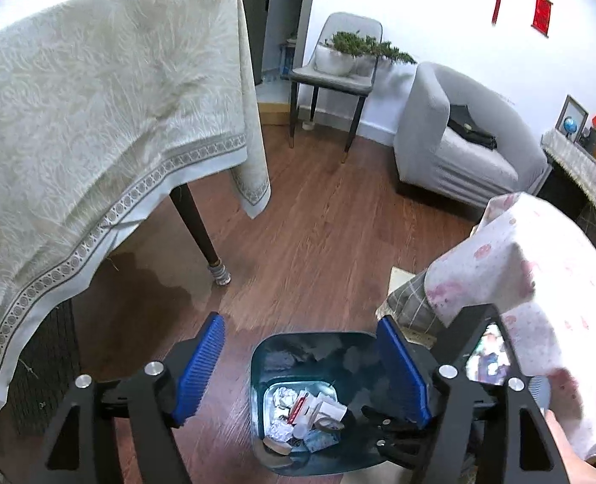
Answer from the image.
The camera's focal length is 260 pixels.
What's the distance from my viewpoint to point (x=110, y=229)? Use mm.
approx. 236 millimetres

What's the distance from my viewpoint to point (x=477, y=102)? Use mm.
approx. 1070 millimetres

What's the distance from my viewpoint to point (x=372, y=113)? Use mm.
approx. 1511 millimetres

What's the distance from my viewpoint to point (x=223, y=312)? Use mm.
approx. 688 millimetres

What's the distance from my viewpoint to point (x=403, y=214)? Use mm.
approx. 1093 millimetres

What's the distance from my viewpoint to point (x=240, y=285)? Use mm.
approx. 753 millimetres

